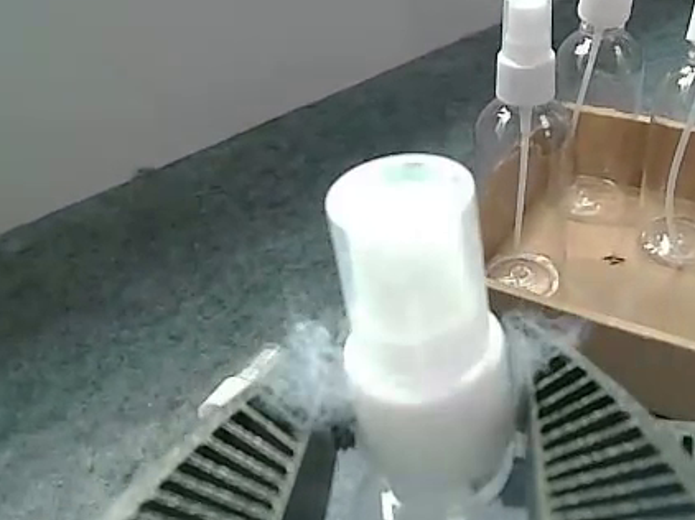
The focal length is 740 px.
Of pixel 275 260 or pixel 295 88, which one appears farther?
pixel 295 88

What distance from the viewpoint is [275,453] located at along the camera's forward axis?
95 mm

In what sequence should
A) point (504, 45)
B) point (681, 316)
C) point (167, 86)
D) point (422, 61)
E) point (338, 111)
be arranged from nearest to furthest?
point (504, 45) → point (681, 316) → point (167, 86) → point (338, 111) → point (422, 61)

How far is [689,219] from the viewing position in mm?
338

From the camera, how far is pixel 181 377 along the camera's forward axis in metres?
0.334

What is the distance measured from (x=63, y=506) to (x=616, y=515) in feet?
0.849

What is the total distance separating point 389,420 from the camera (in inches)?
3.93

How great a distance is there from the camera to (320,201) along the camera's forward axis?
1.387ft

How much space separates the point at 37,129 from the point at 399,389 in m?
0.381

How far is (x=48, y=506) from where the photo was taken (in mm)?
292

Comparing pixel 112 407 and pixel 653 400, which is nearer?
pixel 653 400

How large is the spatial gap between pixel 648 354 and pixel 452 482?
0.601 feet

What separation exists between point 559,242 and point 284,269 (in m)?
0.139

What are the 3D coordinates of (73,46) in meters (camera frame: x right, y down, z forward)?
(-0.149, -0.116, 0.412)

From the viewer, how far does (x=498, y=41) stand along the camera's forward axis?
0.559 metres

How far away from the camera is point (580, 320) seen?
0.900 ft

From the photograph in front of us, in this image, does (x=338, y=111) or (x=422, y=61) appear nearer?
(x=338, y=111)

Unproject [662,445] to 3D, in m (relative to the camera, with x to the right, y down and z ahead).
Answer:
(0.038, 0.023, 0.090)

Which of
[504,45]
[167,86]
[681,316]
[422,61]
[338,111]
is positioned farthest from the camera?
[422,61]

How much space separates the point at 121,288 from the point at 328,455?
11.91 inches

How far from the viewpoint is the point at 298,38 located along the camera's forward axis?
488mm

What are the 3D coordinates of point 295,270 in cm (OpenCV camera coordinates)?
(-2.6, 0.5, 38.0)

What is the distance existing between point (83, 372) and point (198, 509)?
278mm
